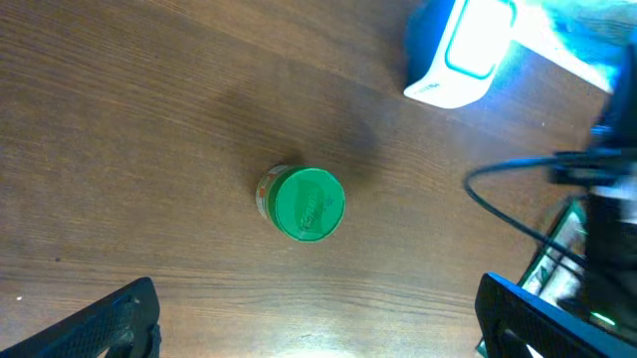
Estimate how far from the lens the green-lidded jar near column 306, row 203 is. Around 27.9 cm
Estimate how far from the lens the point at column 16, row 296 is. Around 27.2 cm
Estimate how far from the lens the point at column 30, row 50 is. Around 26.4 cm
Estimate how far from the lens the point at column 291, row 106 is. Around 35.3 cm
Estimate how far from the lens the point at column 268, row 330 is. Around 36.1 cm
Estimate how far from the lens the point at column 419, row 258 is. Around 43.7 cm
